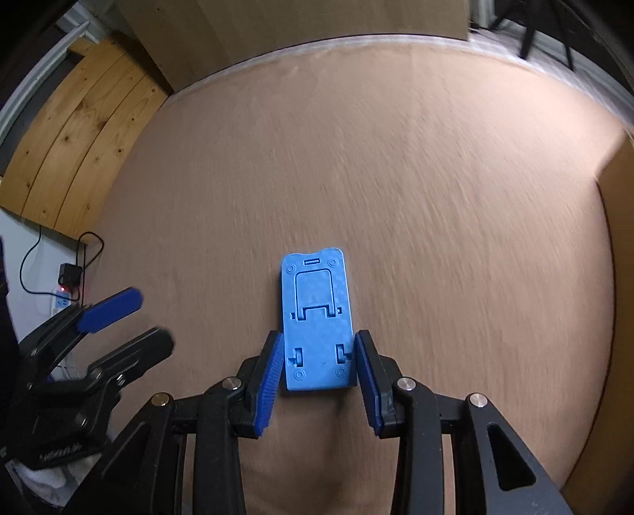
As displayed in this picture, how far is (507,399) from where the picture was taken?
9.1 centimetres

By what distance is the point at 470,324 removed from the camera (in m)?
0.11

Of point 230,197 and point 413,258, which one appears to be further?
point 230,197

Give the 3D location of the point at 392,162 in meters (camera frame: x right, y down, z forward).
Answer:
(0.050, -0.076, 0.147)

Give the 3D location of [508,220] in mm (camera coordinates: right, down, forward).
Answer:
(116, -33, 113)

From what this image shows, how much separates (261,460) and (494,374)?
0.501ft

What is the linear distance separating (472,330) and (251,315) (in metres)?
0.13

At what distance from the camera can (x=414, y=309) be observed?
0.12 meters

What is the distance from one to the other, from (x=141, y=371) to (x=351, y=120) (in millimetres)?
221

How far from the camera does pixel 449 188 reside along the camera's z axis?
0.13 m

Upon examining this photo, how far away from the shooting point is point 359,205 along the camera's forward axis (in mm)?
147

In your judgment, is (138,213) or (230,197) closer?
(230,197)

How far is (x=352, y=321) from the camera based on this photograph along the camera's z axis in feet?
0.43

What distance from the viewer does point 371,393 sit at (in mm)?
80

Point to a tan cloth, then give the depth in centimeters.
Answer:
(396,159), 14.7 centimeters

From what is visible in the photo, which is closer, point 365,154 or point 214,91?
point 365,154

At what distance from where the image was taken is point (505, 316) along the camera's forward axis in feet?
0.34

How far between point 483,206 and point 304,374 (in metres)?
0.14
